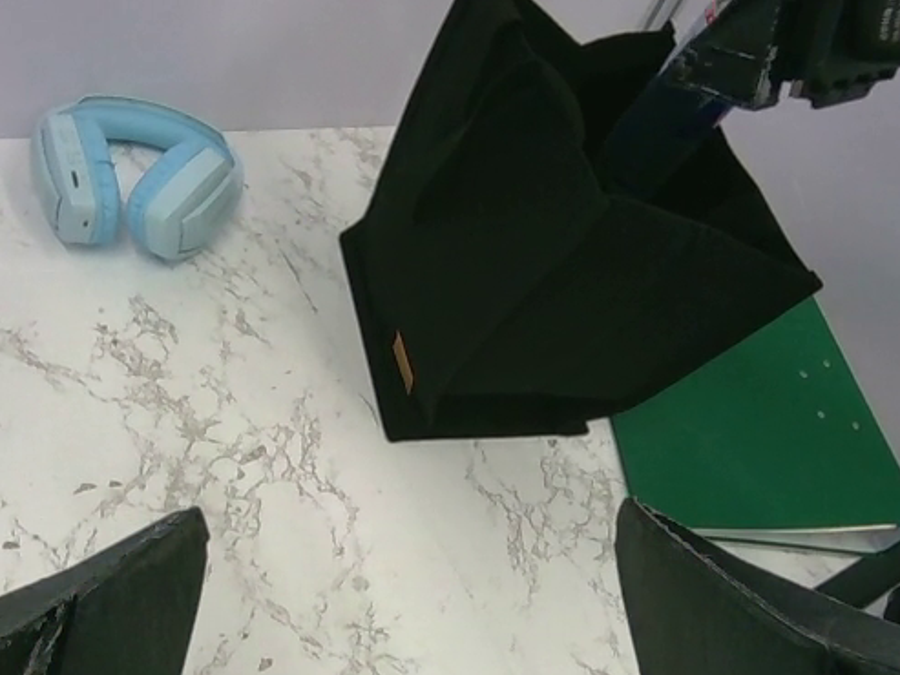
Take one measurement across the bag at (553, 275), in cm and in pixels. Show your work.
Physical span ≈ 33.3 cm
Endpoints: (427, 62), (631, 405)
Span in the image = √((631 - 427)² + (405 - 62)²) = 399 px
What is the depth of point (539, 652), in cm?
56.1
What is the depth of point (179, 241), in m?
0.62
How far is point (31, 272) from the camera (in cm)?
60.8
